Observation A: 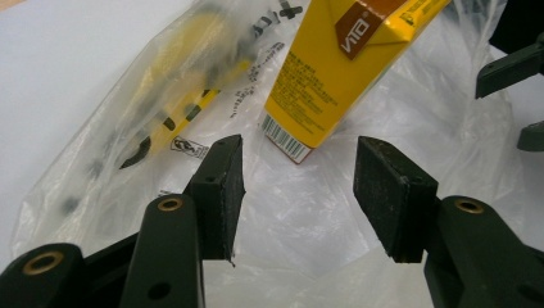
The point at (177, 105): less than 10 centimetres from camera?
No.
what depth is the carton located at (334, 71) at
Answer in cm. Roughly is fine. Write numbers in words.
Twelve centimetres.
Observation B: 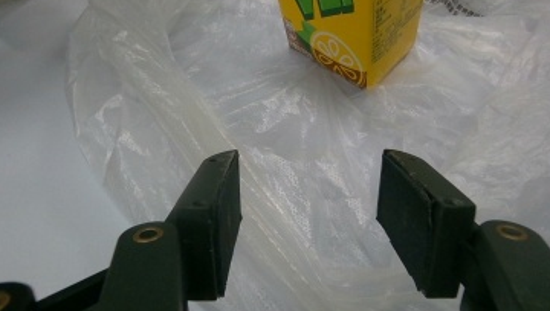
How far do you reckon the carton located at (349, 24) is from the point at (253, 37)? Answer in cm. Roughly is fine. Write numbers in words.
Nine centimetres.
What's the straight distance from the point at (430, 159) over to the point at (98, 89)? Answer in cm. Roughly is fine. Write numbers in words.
Twenty-two centimetres.
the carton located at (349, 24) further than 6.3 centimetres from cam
Yes.
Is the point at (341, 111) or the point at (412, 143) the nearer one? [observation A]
The point at (341, 111).
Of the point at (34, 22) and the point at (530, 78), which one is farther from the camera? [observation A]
The point at (530, 78).
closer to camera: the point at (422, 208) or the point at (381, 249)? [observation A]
The point at (422, 208).
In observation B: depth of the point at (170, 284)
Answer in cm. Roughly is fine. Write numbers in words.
Six centimetres.
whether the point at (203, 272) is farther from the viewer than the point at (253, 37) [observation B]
No.
